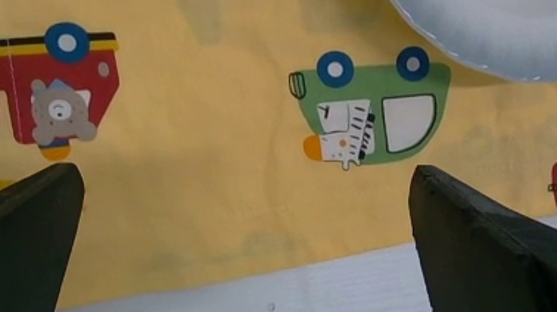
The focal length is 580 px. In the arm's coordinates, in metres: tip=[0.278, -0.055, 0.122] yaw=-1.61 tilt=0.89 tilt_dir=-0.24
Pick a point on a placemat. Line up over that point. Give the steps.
Placemat: pixel (158, 11)
Spot straight below the gripper: (190, 144)
Gap right in the picture ~ -0.014 m
Gap up in the picture ~ 0.060 m
Picture right, in the arm's axes = (cos(yaw), sin(yaw)) = (cos(-1.61), sin(-1.61)) = (-0.039, -0.999)
Picture up, in the arm's axes = (-sin(yaw), cos(yaw)) = (0.999, -0.039)
Move = gap right * picture right + gap up * picture up = -0.014 * (-0.039, -0.999) + 0.060 * (0.999, -0.039) = (0.060, 0.012) m
Goal = tip + move = (0.278, -0.055) + (0.060, 0.012) = (0.338, -0.043) m
Distance to move = sqrt(0.060**2 + 0.012**2) = 0.061 m
Lined up before moving (within 0.02 m)? 0.061 >= 0.02, so no
